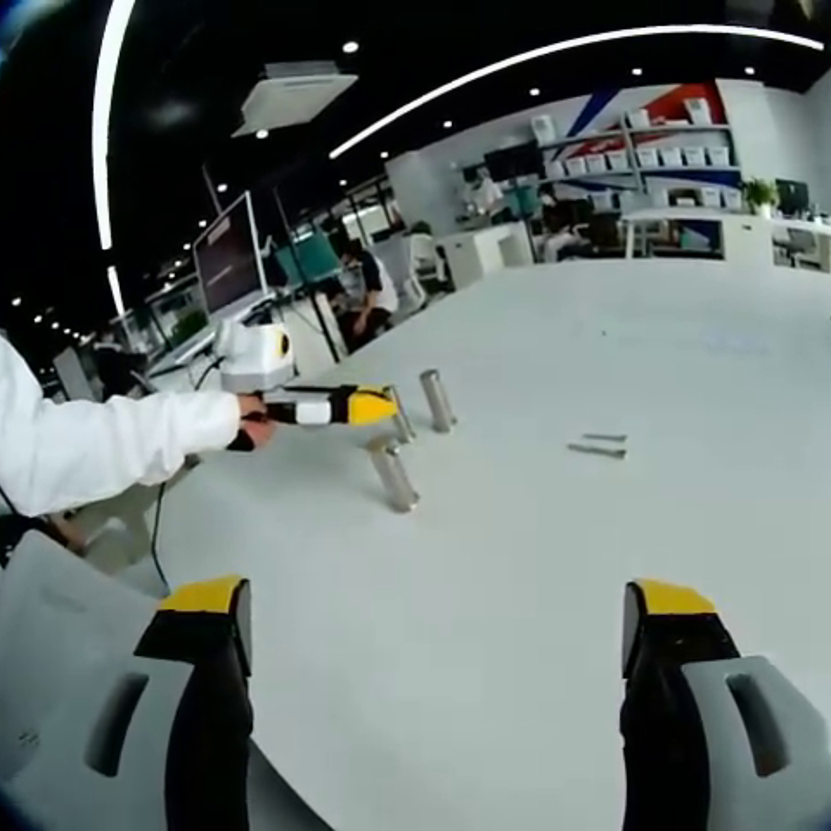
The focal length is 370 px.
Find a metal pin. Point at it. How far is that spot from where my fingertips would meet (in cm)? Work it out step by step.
Where the fingertips would meet: at (430, 591), depth: about 12.5 cm
Metal pin: at (444, 419), depth: about 37.6 cm
Ahead = object depth - fingertip depth = 37.6 - 12.5 = 25.1 cm
Right of the fingertips: about 2.1 cm
Down from the fingertips: about -6.5 cm
Distance = sqrt(ahead^2 + right^2 + down^2) = sqrt(25.1^2 + 2.1^2 + (-6.5)^2) = 26.0 cm
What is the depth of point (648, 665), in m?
0.062
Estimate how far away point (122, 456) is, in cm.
25.5
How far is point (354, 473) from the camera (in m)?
0.366
